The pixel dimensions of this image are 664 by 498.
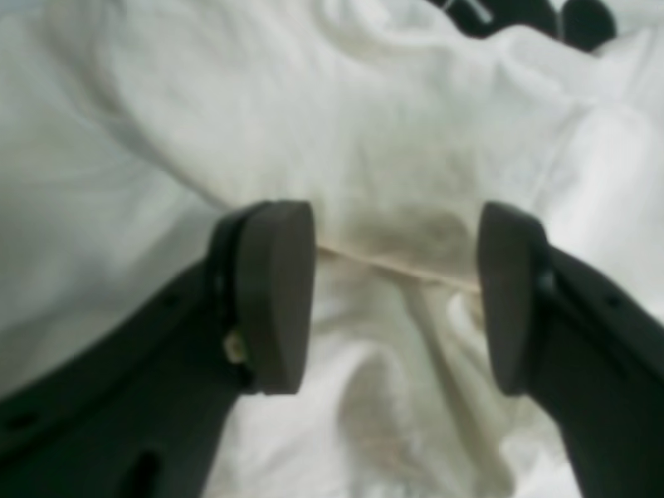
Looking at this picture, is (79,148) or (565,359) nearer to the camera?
(565,359)

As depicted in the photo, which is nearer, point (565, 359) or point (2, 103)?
point (565, 359)

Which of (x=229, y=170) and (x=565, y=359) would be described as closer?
(x=565, y=359)

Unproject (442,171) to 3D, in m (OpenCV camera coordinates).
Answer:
(0.032, -0.022, 0.127)

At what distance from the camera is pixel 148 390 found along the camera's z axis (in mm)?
71

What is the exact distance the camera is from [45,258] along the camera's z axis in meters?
0.148

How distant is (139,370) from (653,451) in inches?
2.88

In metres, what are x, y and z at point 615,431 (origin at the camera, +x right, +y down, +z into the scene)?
(0.043, 0.028, 0.064)

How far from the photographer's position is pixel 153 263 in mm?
151

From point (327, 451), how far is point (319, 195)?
79 millimetres

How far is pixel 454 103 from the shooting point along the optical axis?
12.7 centimetres

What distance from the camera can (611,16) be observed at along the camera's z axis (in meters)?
0.147

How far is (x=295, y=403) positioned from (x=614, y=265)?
0.338 ft

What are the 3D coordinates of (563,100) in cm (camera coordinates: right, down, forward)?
(6.5, -4.2, 12.1)

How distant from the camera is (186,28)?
12.9 cm

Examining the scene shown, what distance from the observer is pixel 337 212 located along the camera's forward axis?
13.5 cm

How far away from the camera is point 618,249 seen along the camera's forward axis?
12.2cm

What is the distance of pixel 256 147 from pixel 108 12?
0.050 metres

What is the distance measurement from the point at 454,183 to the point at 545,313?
0.056 metres

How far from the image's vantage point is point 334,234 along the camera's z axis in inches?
5.36

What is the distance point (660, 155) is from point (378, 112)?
83mm
